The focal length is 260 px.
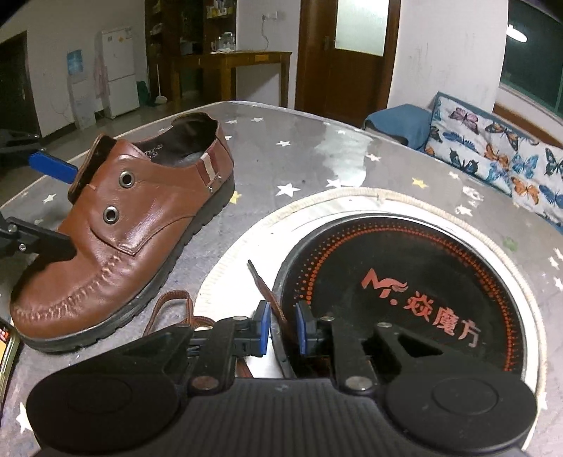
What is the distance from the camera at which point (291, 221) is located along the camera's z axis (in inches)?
9.64

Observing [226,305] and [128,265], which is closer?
[128,265]

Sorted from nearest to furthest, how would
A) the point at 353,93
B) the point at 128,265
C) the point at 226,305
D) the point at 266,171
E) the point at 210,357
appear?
the point at 210,357 → the point at 128,265 → the point at 226,305 → the point at 266,171 → the point at 353,93

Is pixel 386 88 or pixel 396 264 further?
pixel 386 88

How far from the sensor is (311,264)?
20.7cm

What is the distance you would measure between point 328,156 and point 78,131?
4259 mm

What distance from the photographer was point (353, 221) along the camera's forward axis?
0.251m

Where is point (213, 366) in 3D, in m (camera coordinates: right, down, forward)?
(-0.018, 0.032, 0.062)

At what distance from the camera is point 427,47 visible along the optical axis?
46.78 inches

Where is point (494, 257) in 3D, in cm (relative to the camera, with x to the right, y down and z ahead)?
(23.6, 1.5, 21.8)

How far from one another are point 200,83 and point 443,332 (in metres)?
4.047

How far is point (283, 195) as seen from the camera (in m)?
0.272

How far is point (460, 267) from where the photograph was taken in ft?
0.684

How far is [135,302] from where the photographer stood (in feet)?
0.500

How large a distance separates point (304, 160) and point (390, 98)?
176.1 centimetres

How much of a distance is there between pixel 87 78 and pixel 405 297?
4.497 metres

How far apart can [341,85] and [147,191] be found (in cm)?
237.9

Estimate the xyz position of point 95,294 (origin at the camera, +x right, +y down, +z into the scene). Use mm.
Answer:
(-115, 32, 130)

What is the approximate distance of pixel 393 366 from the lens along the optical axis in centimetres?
6.2

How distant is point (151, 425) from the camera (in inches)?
1.39

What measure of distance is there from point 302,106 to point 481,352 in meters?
2.400

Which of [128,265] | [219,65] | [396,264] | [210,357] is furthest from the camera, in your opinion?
[219,65]

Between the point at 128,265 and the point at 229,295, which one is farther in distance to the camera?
the point at 229,295
